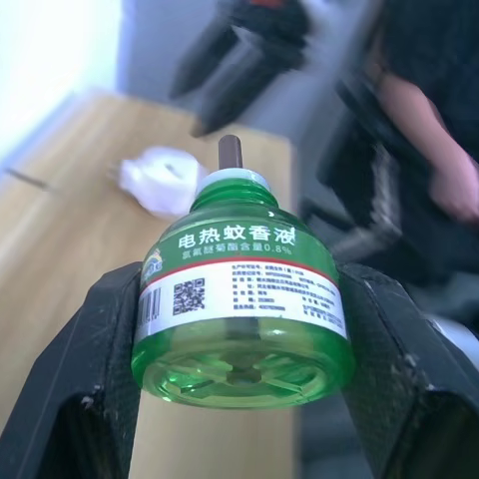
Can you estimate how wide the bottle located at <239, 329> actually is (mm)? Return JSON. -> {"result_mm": 39}
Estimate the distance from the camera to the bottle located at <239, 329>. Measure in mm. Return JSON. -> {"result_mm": 62}
